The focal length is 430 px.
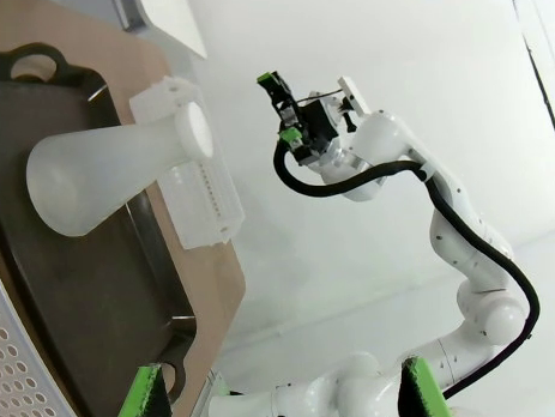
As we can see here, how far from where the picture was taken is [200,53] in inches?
52.16

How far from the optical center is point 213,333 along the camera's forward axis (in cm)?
69.6

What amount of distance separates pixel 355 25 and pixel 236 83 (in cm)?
44.2

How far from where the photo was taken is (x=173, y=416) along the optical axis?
0.48 metres

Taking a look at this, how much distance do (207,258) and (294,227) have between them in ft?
2.50

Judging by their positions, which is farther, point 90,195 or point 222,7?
point 222,7

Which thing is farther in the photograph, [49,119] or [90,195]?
[49,119]

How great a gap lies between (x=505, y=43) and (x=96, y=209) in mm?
1430

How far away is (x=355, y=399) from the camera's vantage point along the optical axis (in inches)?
32.49

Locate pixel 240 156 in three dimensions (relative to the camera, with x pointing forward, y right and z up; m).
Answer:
(1.491, -0.128, 0.181)

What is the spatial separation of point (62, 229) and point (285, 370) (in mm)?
1472

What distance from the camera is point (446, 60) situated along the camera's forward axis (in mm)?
1329

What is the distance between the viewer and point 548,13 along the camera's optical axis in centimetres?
122.6

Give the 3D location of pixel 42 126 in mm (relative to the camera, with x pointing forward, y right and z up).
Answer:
(411, -248, 91)

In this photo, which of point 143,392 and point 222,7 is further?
point 222,7

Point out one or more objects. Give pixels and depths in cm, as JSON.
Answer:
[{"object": "tray flask", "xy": [108, 168], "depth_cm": 35.8}]

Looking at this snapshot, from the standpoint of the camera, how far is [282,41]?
138.1 centimetres

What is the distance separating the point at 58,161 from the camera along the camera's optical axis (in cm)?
35.9
